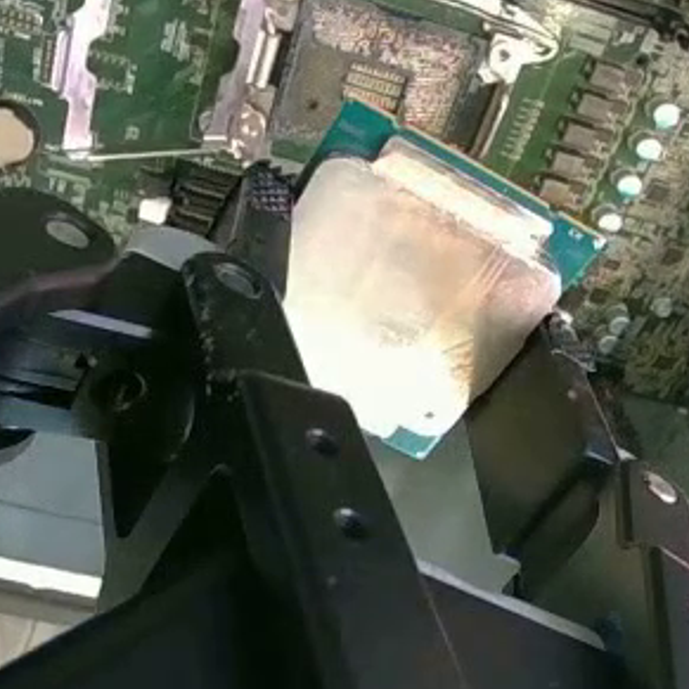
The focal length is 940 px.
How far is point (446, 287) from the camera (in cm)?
14.3
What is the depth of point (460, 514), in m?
0.300
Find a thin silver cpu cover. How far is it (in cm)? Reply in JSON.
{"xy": [422, 278], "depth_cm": 14.2}
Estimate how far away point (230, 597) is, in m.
0.075
